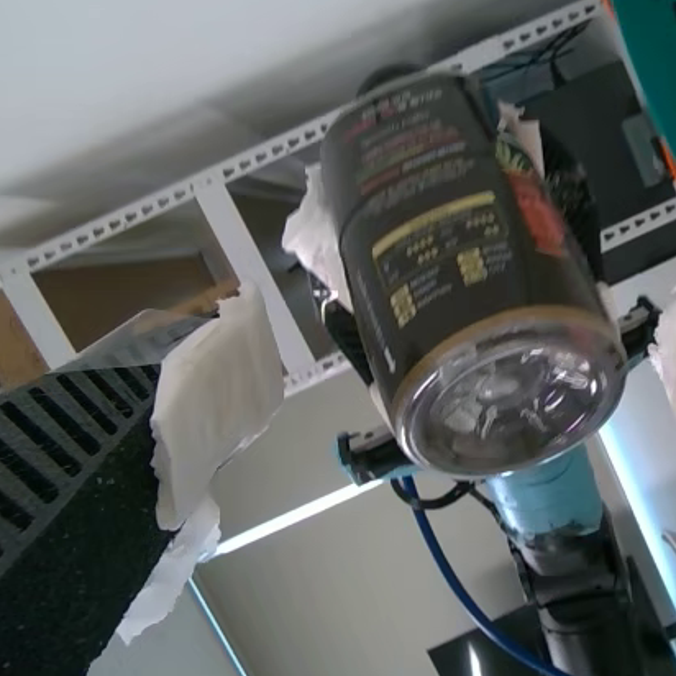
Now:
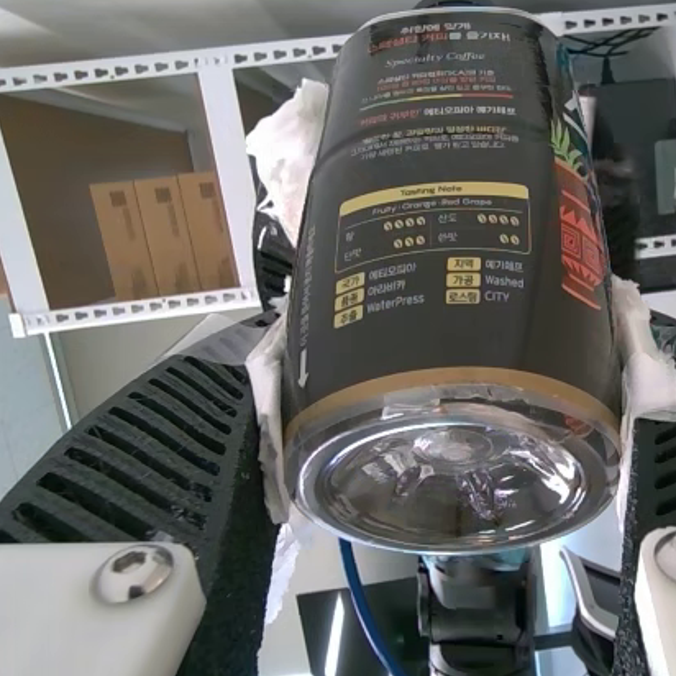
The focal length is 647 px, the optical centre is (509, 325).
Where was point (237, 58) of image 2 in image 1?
[225, 172]
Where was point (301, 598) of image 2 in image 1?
[431, 652]
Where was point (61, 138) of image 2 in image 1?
[96, 292]
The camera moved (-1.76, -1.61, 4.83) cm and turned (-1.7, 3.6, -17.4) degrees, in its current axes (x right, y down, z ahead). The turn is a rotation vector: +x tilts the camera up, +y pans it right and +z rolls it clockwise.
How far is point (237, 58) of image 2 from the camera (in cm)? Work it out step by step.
In image 1: (225, 172)
Lens distortion: small
Without the rotation = (225, 172) rotated by (1.7, -3.6, 17.4) degrees = (237, 60)
Shift in y = 60 - 58 = 2 px, too small to triangulate
Estimated depth ≈ 99.1 cm
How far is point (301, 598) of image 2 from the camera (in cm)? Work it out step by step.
In image 1: (431, 652)
Lens distortion: small
Without the rotation = (431, 652) rotated by (1.7, -3.6, 17.4) degrees = (300, 589)
Shift in y = 589 - 598 = -9 px, too small to triangulate
Estimated depth ≈ 268.4 cm
